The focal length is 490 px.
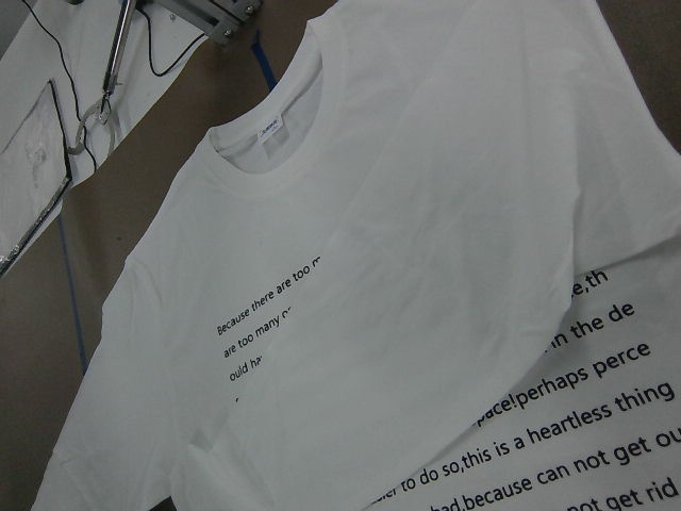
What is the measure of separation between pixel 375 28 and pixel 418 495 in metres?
0.359

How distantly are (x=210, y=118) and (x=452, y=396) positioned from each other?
14.68 inches

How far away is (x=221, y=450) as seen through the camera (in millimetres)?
445

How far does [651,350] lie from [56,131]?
3.389 feet

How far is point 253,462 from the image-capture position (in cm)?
42.1

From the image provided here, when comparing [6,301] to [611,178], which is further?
[6,301]

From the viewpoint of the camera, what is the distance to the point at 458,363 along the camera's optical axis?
0.329 metres

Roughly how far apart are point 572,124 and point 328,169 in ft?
0.640

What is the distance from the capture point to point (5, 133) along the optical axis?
1.096 metres

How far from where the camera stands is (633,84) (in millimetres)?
280

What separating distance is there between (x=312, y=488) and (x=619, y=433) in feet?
0.740

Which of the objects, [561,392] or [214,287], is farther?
[214,287]

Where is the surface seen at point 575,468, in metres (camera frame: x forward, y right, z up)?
(0.281, 0.134, -0.123)

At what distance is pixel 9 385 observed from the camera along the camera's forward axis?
2.363 feet

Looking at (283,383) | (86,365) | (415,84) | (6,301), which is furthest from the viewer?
(6,301)

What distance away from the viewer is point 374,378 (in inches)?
14.42

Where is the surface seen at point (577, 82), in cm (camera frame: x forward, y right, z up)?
(29.6, 14.2, 10.3)

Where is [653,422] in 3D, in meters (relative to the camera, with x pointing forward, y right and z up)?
(0.263, 0.167, -0.090)

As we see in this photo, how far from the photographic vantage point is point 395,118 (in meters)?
0.385

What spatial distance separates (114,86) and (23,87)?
0.420 metres

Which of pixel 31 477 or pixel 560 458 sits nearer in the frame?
pixel 560 458

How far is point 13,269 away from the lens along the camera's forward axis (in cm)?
75.8

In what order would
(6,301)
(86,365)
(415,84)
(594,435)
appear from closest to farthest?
1. (594,435)
2. (415,84)
3. (86,365)
4. (6,301)
